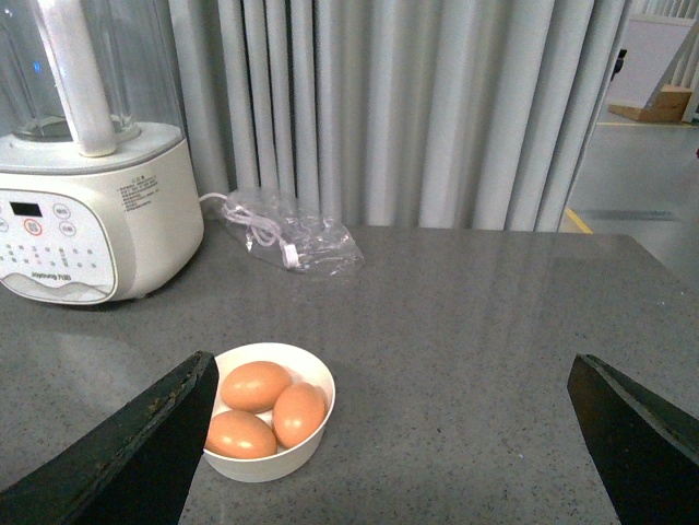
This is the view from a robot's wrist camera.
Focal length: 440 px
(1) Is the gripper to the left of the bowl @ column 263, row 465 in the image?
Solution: No.
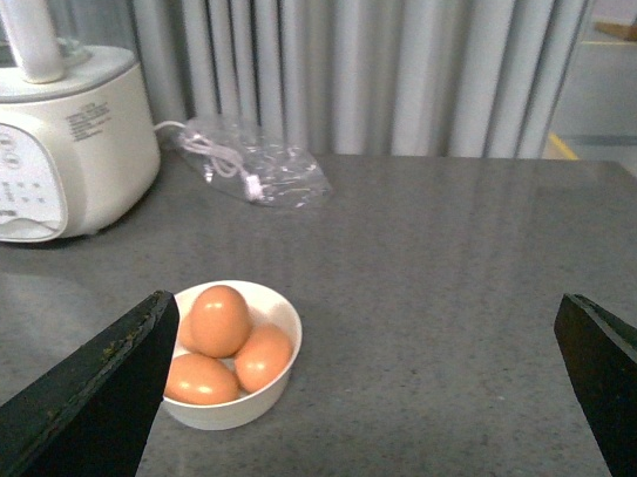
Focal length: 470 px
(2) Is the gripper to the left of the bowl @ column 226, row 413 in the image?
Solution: No.
